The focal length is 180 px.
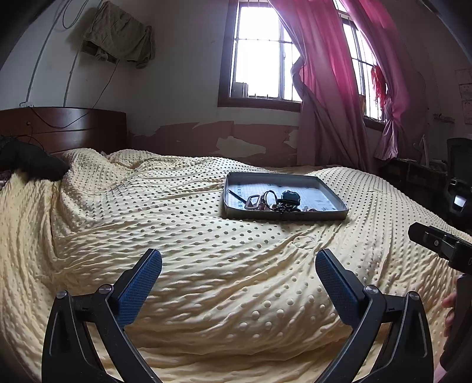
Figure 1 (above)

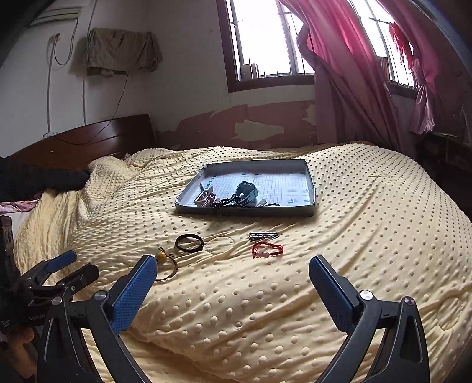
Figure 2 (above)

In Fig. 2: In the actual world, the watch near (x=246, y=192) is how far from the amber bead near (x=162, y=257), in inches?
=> 10.3 in
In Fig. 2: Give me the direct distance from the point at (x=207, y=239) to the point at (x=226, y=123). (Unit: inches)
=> 47.1 in
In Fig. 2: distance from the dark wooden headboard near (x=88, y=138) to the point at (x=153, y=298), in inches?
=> 54.4 in
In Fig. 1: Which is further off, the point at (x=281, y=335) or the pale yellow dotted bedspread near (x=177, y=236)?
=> the pale yellow dotted bedspread near (x=177, y=236)
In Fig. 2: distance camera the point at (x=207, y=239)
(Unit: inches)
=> 13.9 in
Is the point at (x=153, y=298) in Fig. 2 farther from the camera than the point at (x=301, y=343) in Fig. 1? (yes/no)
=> yes
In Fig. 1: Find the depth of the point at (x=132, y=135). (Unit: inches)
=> 55.1 in
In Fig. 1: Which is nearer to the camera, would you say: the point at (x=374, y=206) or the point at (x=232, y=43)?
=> the point at (x=374, y=206)
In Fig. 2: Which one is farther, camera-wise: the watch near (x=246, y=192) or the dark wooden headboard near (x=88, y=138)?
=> the dark wooden headboard
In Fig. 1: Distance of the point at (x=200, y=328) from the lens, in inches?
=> 6.8 in
